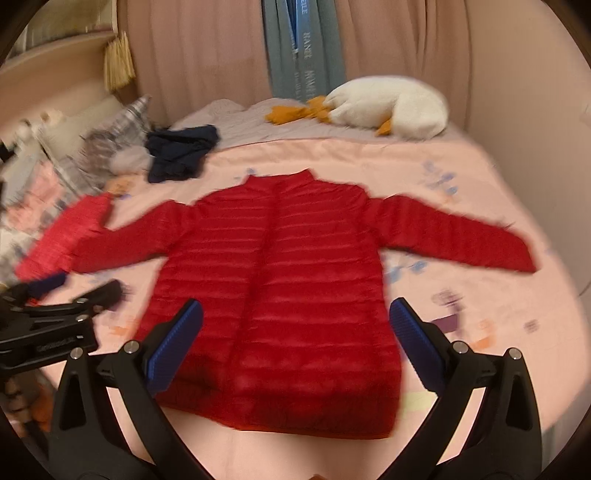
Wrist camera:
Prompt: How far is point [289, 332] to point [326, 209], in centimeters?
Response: 27.7 centimetres.

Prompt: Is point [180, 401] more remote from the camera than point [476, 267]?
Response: No.

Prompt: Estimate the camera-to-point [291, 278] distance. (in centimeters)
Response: 35.0 centimetres.

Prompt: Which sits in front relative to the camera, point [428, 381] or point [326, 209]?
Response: Point [428, 381].

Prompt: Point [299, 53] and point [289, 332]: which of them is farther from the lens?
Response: Point [299, 53].

